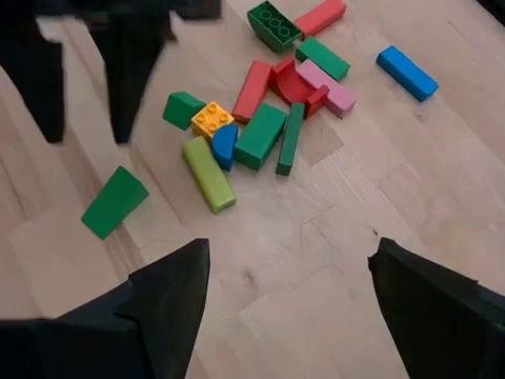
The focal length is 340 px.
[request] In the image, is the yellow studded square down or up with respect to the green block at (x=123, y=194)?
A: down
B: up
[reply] B
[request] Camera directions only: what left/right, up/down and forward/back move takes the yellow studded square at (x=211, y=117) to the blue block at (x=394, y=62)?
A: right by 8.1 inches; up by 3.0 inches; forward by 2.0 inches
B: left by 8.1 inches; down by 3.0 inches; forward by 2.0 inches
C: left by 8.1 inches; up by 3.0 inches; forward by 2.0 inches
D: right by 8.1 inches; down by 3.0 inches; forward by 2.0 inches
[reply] A
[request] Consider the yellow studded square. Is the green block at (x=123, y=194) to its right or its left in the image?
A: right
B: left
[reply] B
